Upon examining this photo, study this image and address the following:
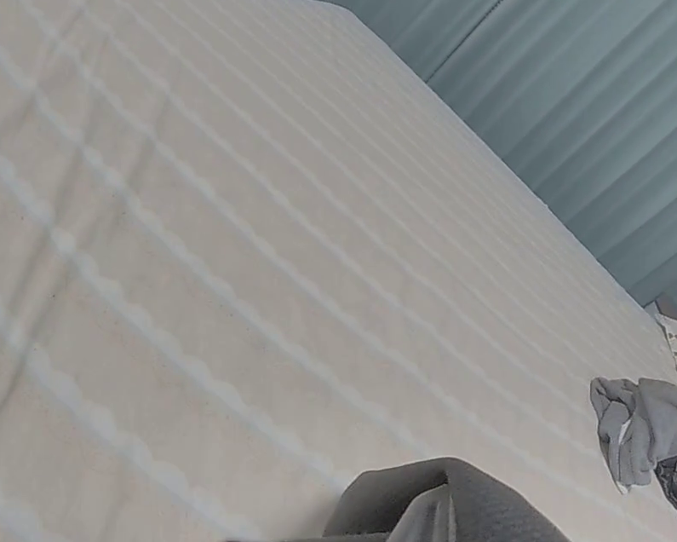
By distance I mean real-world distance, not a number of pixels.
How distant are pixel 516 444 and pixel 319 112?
0.57m

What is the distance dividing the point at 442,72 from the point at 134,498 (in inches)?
64.07

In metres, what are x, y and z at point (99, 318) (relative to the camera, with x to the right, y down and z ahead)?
(-0.171, 0.032, 0.310)

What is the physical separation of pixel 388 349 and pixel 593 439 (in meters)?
0.38

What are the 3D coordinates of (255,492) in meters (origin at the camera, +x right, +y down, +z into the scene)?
(-0.062, 0.150, 0.291)

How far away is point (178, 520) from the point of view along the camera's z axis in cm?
25.4

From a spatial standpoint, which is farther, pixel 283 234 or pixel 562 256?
pixel 562 256

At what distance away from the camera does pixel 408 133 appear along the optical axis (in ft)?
2.95

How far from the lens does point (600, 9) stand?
3.890ft

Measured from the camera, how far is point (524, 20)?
51.99 inches

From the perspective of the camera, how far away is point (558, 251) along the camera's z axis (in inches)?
40.79

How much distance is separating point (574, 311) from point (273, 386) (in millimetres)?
728

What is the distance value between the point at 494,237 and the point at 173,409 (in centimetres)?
68.4

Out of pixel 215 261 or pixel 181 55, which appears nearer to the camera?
pixel 215 261

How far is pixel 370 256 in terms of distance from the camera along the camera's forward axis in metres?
0.54

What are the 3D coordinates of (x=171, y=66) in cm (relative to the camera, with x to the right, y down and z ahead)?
(-22.3, -25.6, 54.3)

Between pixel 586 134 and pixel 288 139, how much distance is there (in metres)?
1.29

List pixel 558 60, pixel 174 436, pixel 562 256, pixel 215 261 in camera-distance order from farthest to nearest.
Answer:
1. pixel 558 60
2. pixel 562 256
3. pixel 215 261
4. pixel 174 436

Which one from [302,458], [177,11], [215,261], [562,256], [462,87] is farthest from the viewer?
[462,87]

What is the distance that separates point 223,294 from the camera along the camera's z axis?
385 millimetres

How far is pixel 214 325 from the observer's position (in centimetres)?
36.1

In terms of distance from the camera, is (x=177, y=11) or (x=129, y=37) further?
(x=177, y=11)

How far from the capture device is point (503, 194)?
41.05 inches
